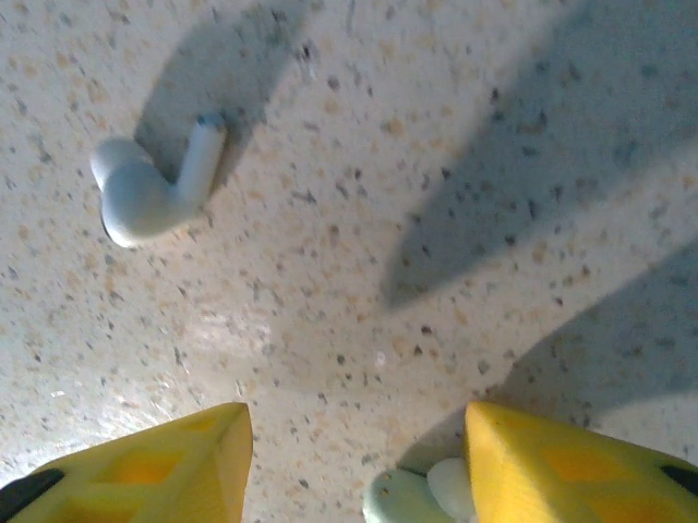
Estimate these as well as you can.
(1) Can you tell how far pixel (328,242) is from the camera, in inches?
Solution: Pixel (328,242) sits about 3.5 in away.
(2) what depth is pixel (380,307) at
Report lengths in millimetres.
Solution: Estimated at 92 mm.
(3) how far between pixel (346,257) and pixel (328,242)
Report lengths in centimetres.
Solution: Estimated: 0.5 cm.
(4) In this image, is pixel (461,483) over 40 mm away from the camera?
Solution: yes
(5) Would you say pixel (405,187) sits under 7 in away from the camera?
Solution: yes
